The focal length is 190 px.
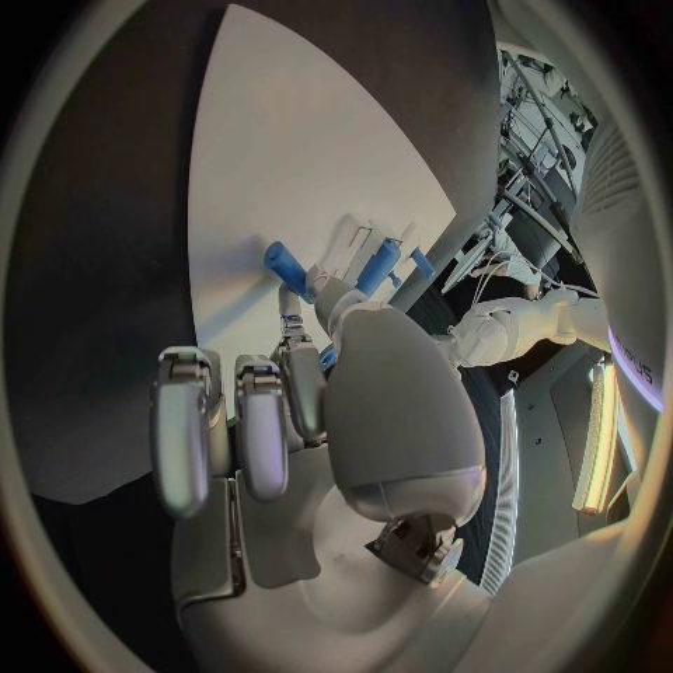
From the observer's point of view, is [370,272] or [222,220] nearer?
[222,220]

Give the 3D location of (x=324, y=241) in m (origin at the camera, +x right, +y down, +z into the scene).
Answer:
(-0.005, -0.059, 0.143)

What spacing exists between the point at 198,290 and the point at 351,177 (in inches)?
4.49

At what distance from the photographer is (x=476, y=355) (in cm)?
31.5

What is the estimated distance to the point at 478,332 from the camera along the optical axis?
308 millimetres

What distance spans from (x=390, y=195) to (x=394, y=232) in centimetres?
5.6

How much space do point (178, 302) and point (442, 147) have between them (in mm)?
248

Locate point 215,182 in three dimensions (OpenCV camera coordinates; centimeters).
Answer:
(-5.2, -5.5, 6.4)

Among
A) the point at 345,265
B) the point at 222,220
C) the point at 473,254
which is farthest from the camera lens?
the point at 473,254

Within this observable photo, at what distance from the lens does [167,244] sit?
0.068m

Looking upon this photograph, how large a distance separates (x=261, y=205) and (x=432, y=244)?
1.085 feet

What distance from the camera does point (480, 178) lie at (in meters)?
0.233

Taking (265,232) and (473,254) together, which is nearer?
(265,232)

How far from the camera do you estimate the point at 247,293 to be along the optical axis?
12.9 centimetres

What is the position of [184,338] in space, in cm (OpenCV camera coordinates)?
(-11.0, 0.2, 11.6)

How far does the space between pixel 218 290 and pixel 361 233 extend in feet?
0.363

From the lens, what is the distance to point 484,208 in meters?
0.385

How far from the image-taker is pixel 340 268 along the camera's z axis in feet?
0.538

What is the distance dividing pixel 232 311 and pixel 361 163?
0.411 ft

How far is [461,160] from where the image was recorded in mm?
165

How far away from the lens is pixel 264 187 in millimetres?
82

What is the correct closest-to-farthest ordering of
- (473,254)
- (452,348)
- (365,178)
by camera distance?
(365,178), (452,348), (473,254)

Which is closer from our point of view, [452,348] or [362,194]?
[362,194]
